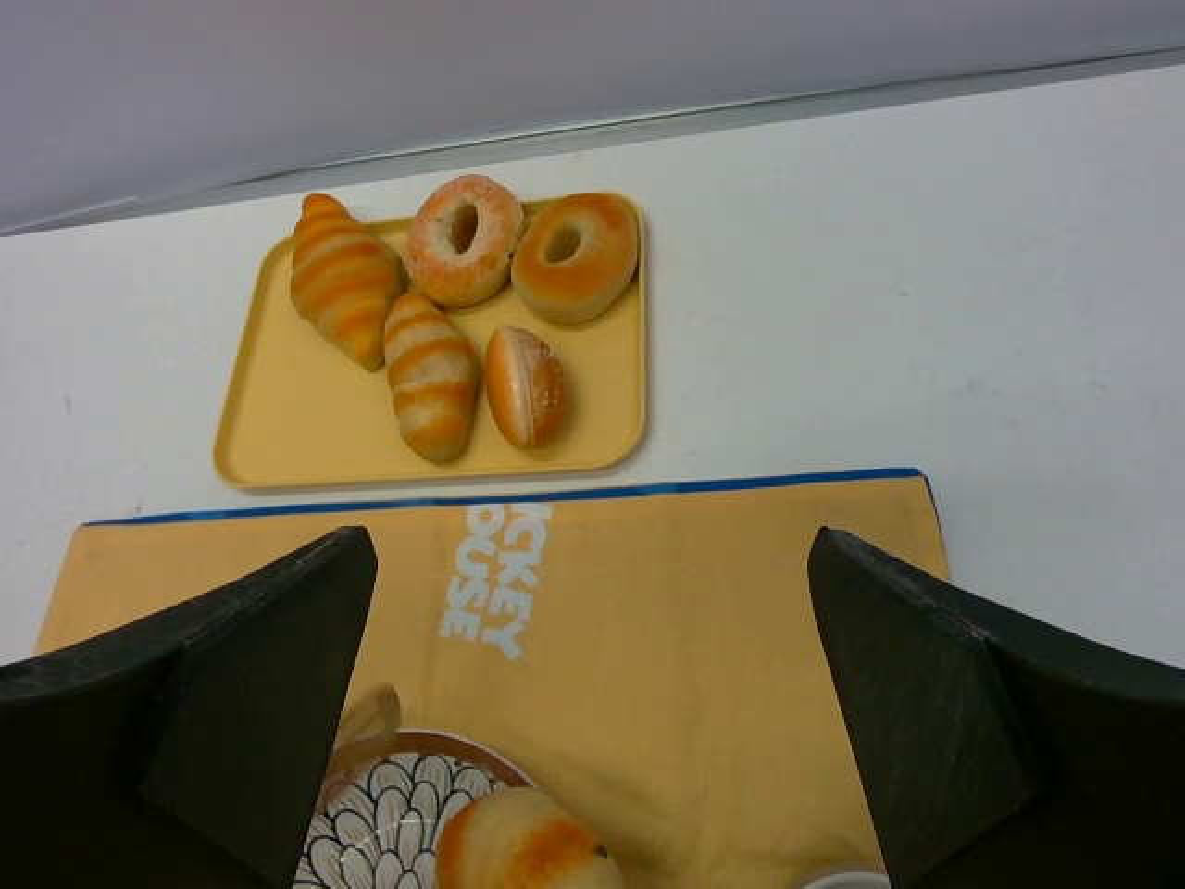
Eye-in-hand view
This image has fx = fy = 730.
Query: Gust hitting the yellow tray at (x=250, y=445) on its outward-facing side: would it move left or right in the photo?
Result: right
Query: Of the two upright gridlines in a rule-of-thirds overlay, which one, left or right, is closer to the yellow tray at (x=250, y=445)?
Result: left
